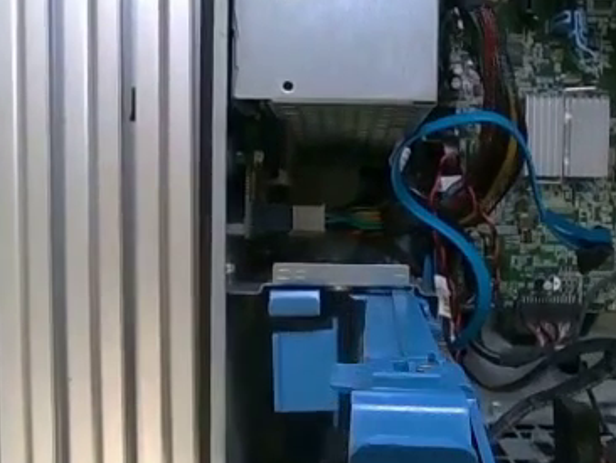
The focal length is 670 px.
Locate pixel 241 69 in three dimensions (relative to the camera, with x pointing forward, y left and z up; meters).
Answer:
(0.205, 0.020, 0.049)

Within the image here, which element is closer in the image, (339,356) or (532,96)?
(339,356)

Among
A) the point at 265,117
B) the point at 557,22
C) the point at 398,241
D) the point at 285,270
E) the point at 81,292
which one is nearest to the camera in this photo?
the point at 285,270

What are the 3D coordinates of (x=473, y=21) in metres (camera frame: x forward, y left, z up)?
(0.276, -0.069, 0.088)

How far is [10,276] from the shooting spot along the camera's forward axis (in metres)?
0.38

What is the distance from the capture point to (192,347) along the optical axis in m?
0.38

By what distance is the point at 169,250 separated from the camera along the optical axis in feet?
1.25

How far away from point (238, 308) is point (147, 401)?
7.46 inches

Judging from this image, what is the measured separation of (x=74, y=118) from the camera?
0.38 meters

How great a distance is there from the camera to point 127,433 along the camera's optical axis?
14.91 inches

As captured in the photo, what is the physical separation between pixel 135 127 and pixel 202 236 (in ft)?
0.64

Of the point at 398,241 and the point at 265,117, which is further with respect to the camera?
the point at 398,241

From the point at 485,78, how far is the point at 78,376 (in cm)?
27.1

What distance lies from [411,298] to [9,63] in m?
0.29

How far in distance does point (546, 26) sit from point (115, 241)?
0.26m

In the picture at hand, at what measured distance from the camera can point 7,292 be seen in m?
0.38

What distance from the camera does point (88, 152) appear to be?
37.9 cm

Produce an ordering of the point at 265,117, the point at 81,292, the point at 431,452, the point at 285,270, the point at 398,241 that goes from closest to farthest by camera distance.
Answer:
the point at 431,452, the point at 285,270, the point at 265,117, the point at 398,241, the point at 81,292

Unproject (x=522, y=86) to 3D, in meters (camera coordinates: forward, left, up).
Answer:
(0.341, -0.111, 0.075)

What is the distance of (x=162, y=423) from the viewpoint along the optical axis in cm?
37.9

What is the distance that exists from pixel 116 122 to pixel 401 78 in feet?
0.73

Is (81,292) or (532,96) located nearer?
(532,96)

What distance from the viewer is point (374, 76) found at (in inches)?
8.02
